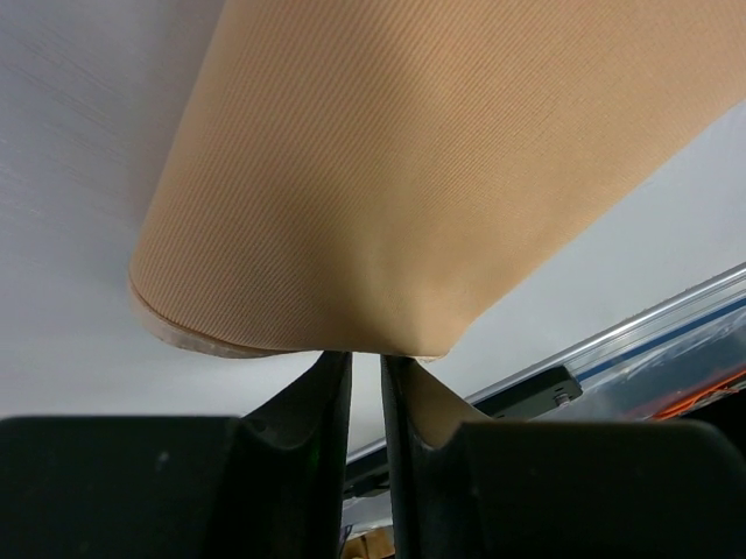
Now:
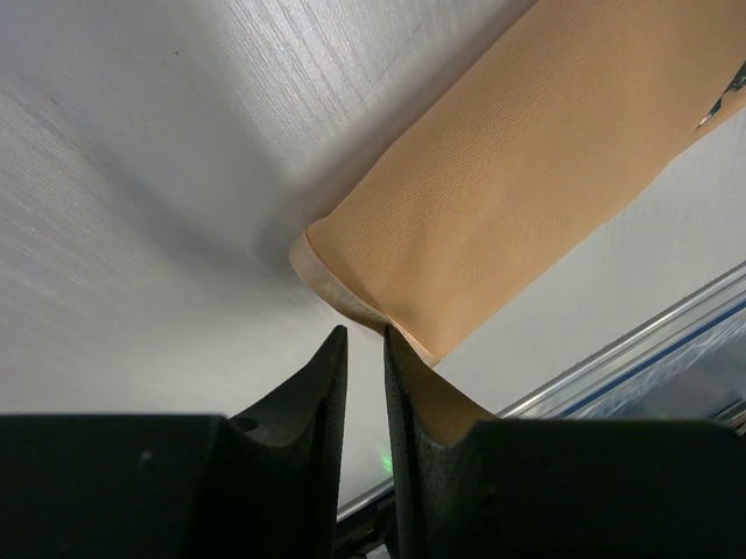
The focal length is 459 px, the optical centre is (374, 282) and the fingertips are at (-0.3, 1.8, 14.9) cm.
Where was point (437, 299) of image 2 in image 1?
[406, 303]
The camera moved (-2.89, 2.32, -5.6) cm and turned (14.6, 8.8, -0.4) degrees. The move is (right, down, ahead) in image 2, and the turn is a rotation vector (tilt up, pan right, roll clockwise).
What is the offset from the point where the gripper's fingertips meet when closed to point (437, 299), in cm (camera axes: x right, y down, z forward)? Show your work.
Same point in image 1: (406, 303)
Lens distortion: small
Corrected for the turn = (406, 303) rotated by (-14.6, -8.8, 0.4) degrees = (334, 425)
Disparity in y = 425 - 299 = 126 px
Pixels from centre = 425 - 282 = 143 px
Depth = (focal length * move down - pixels from centre * move ahead) / disparity = (459 * 2.32 - 143 * (-5.6)) / 126 = (1064.88 - (-800.8)) / 126 = 1865.68 / 126 = 14.8 cm
Right of the camera = (x - centre x) * depth / focal length = (437 - 374) * 14.8 / 459 = 2.0 cm
Down from the camera = (y - centre y) * depth / focal length = (299 - 282) * 14.8 / 459 = 0.5 cm
Offset = (right, down, depth) - fingertips = (2.0, 0.5, 14.8) - (-0.3, 1.8, 14.9) = (2.3, -1.3, -0.1) cm
Would the fingertips close on that exact spot? maybe
